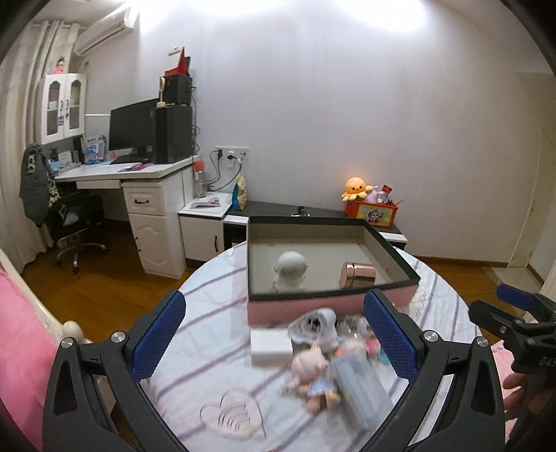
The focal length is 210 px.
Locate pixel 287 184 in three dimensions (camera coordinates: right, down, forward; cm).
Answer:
(10.3, -31.6, 151.1)

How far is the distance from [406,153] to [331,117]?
2.057ft

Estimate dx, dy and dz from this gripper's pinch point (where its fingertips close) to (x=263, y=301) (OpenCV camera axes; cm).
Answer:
(-1.2, 5.7, 13.0)

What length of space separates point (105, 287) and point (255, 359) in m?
1.49

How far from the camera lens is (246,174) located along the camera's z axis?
4.949 ft

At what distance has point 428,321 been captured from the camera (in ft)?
0.89

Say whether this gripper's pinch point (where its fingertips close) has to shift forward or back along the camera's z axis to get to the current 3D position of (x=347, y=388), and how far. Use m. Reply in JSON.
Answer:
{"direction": "forward", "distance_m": 0.033}

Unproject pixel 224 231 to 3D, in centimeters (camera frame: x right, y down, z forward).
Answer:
(-29.9, 1.2, 131.1)

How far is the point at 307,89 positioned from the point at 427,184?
1170mm

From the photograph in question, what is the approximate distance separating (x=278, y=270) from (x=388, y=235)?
46.94 inches

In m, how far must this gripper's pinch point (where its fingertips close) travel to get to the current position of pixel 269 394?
0.16

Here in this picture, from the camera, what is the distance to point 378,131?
1259 millimetres

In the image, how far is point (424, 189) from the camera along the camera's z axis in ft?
4.53

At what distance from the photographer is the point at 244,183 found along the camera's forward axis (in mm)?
1449

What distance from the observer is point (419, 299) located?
31.9 centimetres

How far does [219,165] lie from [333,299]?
1412 mm

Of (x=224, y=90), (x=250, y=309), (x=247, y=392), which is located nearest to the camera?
(x=247, y=392)

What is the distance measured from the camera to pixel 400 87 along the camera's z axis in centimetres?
107.4

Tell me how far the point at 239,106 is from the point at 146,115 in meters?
0.70

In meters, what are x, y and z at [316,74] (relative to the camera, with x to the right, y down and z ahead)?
(0.290, -1.031, 1.136)

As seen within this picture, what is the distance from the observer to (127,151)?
1.41 metres

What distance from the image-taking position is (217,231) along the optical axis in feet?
4.25

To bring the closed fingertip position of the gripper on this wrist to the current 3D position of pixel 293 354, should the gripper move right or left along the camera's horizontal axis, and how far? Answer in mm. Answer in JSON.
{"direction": "right", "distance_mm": 26}

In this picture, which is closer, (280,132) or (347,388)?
(347,388)

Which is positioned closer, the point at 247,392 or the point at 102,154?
the point at 247,392

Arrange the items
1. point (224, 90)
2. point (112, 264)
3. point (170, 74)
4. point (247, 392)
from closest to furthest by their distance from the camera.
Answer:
point (247, 392), point (170, 74), point (224, 90), point (112, 264)
